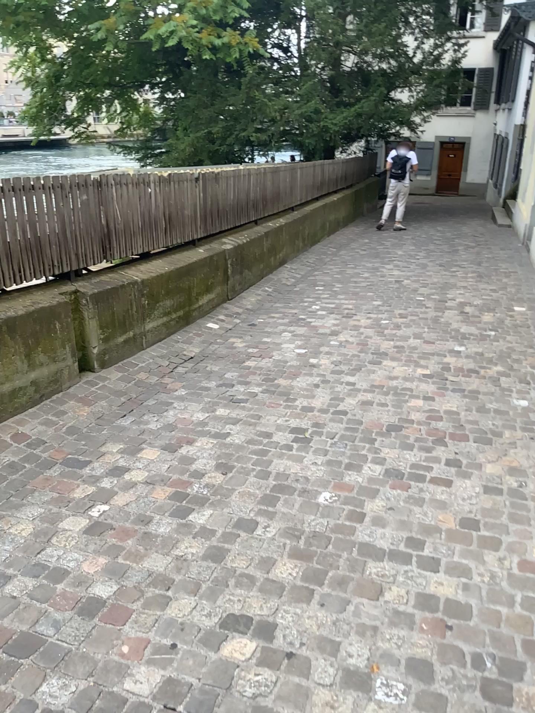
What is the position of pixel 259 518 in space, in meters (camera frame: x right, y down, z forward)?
(-0.03, 0.70, 2.45)

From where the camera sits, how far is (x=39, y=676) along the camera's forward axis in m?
1.69

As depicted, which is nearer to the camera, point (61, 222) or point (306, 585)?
point (306, 585)

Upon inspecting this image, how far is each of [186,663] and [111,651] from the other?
0.23 meters

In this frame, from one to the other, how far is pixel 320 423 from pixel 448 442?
70 centimetres

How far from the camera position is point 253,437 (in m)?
3.16

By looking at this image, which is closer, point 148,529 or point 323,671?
point 323,671

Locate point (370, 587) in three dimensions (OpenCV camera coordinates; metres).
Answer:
(0.36, 0.82, 2.04)

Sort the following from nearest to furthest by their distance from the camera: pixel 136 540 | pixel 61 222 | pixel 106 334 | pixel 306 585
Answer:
pixel 306 585 → pixel 136 540 → pixel 61 222 → pixel 106 334

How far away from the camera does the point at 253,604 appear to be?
1962 millimetres

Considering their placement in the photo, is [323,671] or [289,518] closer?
[323,671]

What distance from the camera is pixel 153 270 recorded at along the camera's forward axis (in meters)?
4.43

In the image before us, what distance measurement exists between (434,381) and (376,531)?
1857 mm

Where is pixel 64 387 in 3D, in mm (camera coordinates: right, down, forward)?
(-1220, 232, 3568)

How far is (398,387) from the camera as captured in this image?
3.89 m

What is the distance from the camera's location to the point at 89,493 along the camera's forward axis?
2611mm

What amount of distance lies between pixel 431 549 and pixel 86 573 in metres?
1.28

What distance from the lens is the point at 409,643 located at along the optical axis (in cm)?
180

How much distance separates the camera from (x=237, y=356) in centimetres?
445

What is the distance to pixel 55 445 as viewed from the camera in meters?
3.01

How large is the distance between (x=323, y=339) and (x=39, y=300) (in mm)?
2341

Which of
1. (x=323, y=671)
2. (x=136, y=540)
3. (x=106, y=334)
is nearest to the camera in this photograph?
(x=323, y=671)

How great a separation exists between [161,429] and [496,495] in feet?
5.63
